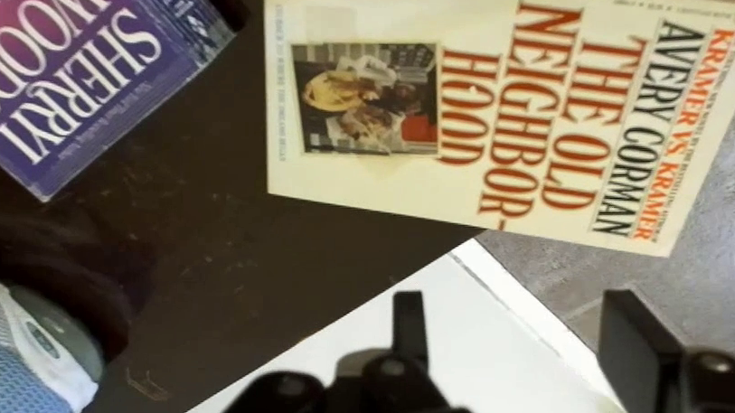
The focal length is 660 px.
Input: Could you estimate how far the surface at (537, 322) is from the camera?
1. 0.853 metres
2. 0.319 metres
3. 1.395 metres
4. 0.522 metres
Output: 3. 1.395 metres
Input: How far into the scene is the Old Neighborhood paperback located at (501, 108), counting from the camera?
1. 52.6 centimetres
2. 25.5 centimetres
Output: 2. 25.5 centimetres
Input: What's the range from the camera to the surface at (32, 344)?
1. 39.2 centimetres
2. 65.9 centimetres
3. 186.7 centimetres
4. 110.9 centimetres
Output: 1. 39.2 centimetres
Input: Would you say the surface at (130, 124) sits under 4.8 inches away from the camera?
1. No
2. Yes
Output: 1. No
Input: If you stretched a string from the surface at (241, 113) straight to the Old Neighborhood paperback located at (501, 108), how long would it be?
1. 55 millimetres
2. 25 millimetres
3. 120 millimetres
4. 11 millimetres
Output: 3. 120 millimetres
